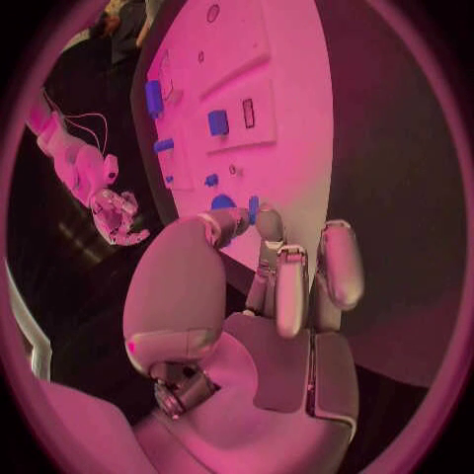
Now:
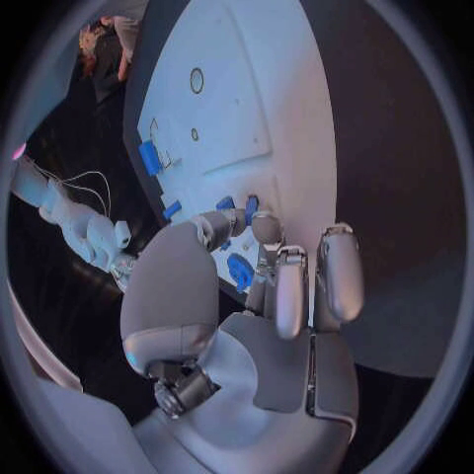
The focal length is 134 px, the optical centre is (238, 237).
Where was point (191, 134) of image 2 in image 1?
[197, 59]
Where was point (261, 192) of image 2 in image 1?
[255, 96]
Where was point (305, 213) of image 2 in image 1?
[301, 115]
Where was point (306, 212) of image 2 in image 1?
[302, 114]
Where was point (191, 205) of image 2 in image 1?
[183, 142]
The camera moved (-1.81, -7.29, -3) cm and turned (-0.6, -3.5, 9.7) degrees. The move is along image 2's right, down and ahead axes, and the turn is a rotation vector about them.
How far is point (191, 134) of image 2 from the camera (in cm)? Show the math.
In image 1: (197, 59)
Lens distortion: too large to triangulate
Depth by eye ≈ 14.1 cm
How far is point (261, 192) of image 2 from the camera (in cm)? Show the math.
In image 1: (255, 96)
Lens distortion: too large to triangulate
Depth by eye ≈ 12.6 cm
